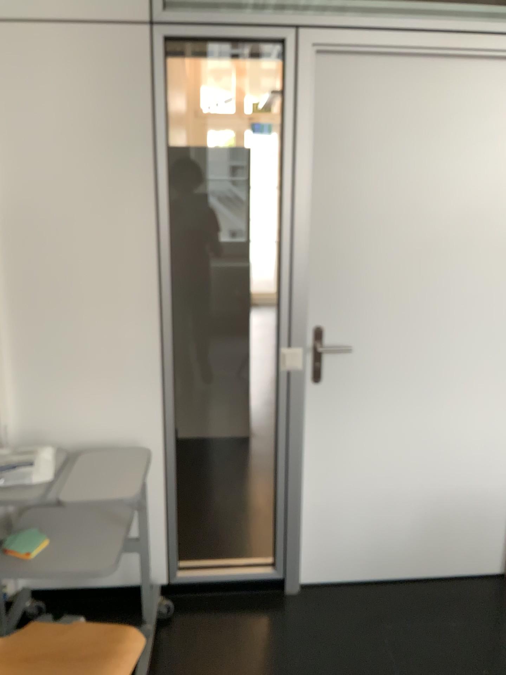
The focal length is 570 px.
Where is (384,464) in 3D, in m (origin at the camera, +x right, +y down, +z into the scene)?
(0.54, 0.54, 2.32)

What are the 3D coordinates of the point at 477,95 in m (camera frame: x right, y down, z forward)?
(0.79, -0.83, 2.01)

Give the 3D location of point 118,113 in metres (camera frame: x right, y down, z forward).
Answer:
(-0.44, -0.72, 1.89)

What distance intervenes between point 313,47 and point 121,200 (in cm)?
82

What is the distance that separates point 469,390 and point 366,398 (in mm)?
415

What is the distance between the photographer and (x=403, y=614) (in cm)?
226

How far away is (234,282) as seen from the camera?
3658 millimetres

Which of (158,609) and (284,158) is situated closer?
(284,158)

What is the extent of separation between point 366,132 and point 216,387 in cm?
220

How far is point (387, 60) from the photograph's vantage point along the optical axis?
1.96 meters

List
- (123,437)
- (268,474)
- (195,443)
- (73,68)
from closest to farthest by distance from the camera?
(73,68) → (123,437) → (268,474) → (195,443)

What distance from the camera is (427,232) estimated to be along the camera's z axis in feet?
6.92

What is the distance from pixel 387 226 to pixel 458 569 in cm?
151

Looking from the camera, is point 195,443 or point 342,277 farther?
point 195,443

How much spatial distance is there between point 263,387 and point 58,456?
240 centimetres

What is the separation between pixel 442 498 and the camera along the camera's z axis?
2379mm

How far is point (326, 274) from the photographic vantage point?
6.96 ft

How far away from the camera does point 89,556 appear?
1758mm

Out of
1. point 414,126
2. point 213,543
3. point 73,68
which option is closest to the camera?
point 73,68

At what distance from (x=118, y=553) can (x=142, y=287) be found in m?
0.91

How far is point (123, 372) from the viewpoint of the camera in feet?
6.90

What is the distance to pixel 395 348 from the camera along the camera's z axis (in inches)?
86.8

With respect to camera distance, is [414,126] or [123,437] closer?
[414,126]
